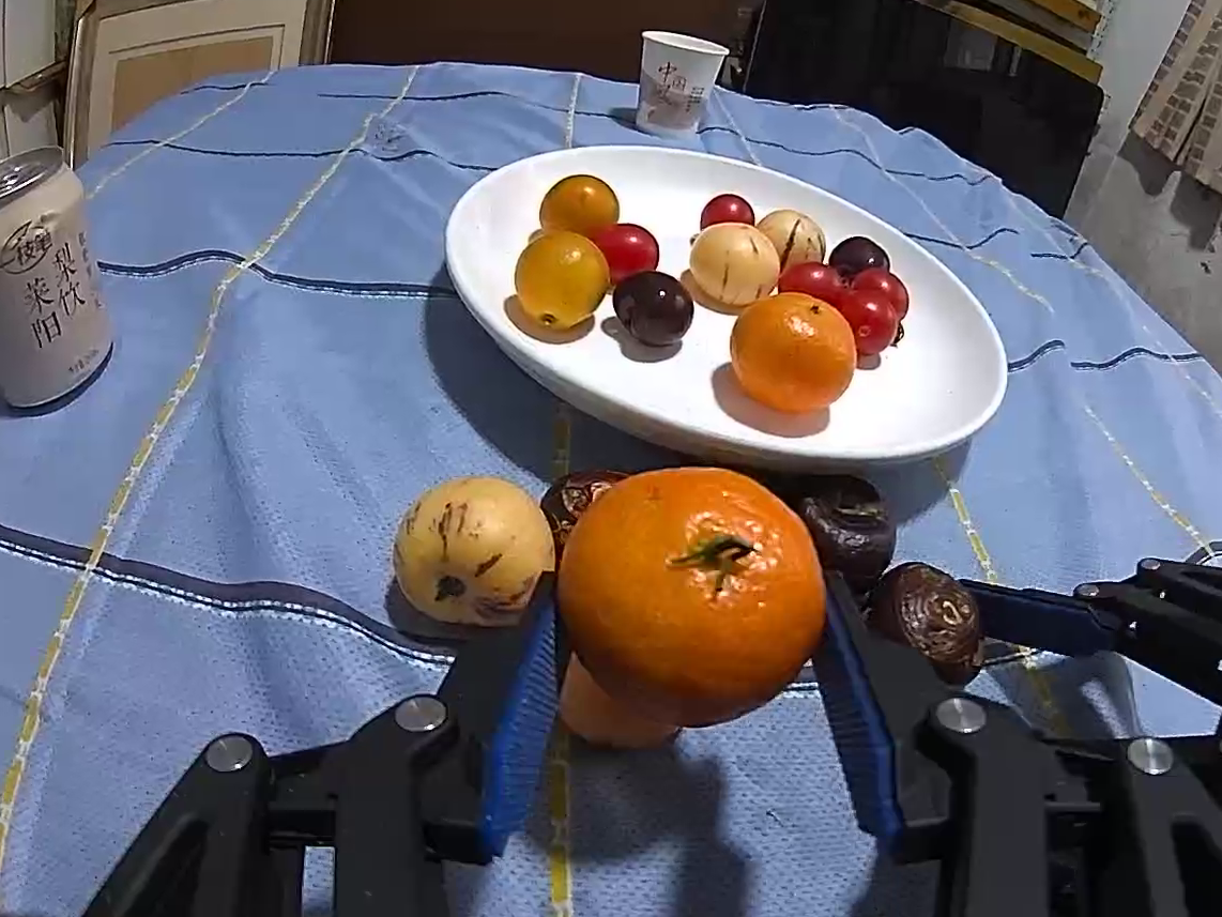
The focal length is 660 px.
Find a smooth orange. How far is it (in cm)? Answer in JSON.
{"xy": [688, 584], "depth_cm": 9.7}
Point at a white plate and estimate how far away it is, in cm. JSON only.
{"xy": [932, 386], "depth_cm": 28.6}
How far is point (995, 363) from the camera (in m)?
0.273
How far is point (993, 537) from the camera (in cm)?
24.1
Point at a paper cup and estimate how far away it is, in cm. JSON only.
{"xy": [676, 73], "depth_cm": 47.3}
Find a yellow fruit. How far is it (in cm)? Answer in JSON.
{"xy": [474, 546], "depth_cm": 14.6}
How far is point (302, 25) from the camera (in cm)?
93.1
